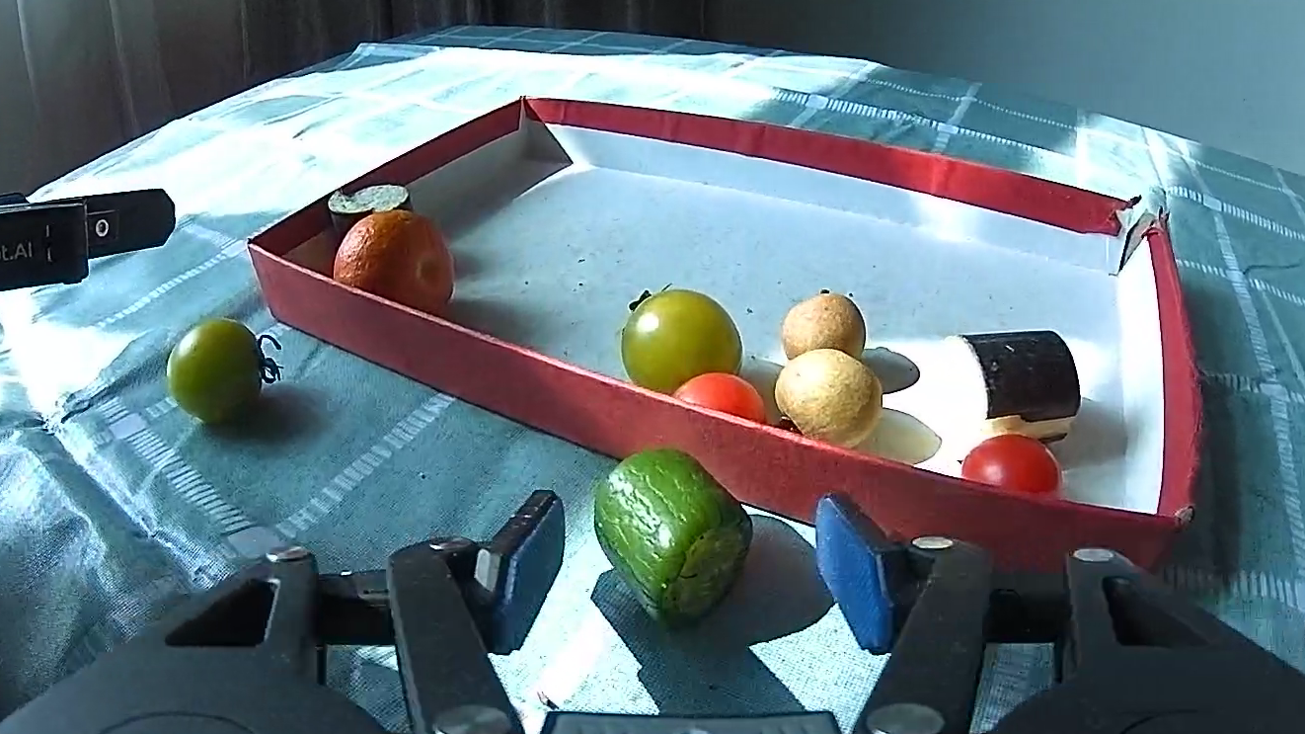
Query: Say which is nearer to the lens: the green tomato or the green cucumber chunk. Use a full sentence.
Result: Comparing the green tomato with the green cucumber chunk, the nearer to the camera is the green cucumber chunk.
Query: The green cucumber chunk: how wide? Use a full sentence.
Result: The green cucumber chunk is approximately 1.2 in in width.
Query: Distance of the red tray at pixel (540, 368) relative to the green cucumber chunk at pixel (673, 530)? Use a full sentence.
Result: The distance of the green cucumber chunk from the red tray is about 2.4 in.
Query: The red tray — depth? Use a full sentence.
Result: The camera is separated from the red tray by 7.5 in.
